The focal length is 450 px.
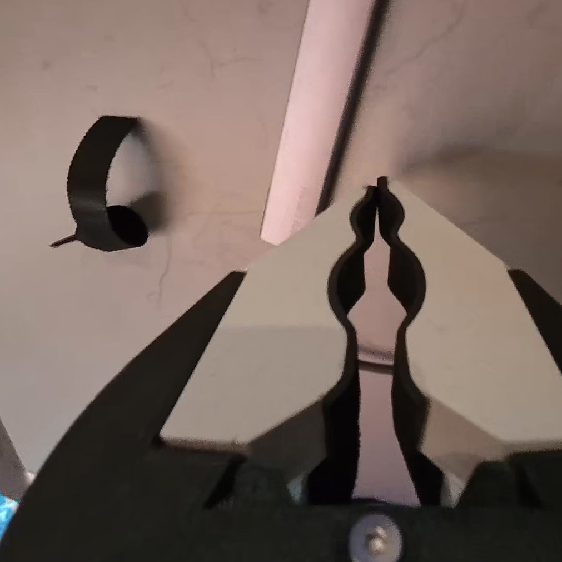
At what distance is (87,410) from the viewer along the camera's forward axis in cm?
7.8

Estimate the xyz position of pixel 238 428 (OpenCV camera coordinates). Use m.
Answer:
(-0.005, 0.021, 0.070)

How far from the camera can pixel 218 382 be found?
78 millimetres

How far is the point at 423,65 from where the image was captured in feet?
0.429

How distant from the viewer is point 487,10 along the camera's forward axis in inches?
4.48

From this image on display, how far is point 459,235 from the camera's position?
0.098m

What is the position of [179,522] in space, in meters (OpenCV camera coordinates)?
(-0.010, 0.027, 0.058)

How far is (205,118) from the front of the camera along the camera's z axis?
182 millimetres

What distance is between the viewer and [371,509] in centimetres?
5.5

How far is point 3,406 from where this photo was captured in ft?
1.276

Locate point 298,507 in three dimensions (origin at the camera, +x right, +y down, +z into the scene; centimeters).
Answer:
(0.3, 2.6, 5.6)

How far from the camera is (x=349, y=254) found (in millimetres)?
100
